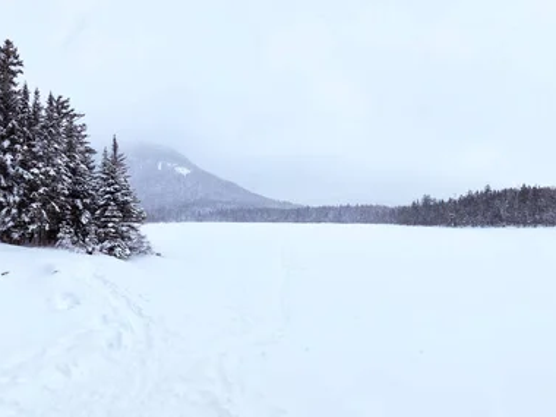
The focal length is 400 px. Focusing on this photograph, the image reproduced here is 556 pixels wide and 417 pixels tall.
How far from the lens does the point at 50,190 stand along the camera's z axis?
20.8m

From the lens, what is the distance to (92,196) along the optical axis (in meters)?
22.1

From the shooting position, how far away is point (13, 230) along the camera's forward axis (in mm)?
20650

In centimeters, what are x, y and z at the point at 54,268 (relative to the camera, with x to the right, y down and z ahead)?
(-632, 175, 1262)

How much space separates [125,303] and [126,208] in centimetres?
1053

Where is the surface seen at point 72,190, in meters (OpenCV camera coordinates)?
(-10.28, -0.90, 22.15)

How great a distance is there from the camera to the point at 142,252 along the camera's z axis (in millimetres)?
22364

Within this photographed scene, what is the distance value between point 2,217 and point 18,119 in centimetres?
469

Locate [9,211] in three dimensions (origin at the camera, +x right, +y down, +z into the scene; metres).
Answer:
(-12.17, 0.14, 20.47)

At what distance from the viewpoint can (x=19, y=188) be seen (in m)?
20.3

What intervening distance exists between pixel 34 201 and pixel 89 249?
3.55 m

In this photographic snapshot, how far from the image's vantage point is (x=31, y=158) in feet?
68.3

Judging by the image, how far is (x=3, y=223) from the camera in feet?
66.6

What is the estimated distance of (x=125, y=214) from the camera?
21.7 meters

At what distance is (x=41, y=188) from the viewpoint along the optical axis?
2047 centimetres

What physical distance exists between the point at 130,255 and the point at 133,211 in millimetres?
2237

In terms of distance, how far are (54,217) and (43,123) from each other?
4.87 m

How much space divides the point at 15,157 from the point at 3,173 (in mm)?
918
